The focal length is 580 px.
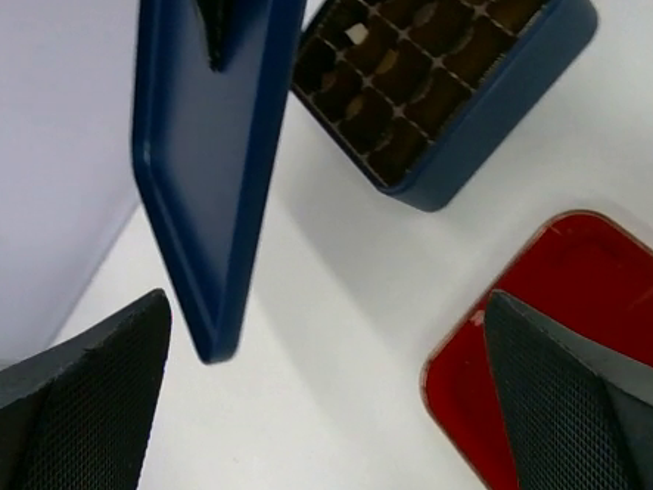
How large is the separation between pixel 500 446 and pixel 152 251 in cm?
45.6

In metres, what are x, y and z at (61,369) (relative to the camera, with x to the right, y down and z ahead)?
(-0.043, 0.020, 0.095)

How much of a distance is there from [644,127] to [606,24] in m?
0.079

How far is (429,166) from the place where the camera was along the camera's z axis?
38.0cm

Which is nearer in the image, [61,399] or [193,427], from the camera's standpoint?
[61,399]

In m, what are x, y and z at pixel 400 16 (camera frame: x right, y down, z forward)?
(0.057, -0.176, 0.443)

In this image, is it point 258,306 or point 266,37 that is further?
point 258,306

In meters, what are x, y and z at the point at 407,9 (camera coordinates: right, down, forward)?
(0.063, -0.181, 0.441)

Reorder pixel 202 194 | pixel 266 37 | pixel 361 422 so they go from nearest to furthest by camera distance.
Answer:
pixel 266 37
pixel 202 194
pixel 361 422

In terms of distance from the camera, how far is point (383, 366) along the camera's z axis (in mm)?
433

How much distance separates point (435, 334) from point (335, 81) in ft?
0.703

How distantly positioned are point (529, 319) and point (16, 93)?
0.600 metres

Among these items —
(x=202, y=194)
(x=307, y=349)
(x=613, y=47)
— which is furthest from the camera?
(x=307, y=349)

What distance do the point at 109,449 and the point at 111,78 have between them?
582 millimetres

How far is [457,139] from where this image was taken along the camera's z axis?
0.376m

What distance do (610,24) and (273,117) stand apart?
0.292 metres

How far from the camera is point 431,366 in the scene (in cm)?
38.8

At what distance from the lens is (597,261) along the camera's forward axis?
1.133ft

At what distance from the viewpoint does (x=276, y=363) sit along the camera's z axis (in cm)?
50.6

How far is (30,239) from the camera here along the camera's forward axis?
698mm

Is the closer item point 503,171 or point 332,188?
point 503,171

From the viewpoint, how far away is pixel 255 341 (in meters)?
0.528

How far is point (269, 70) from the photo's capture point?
0.177 m
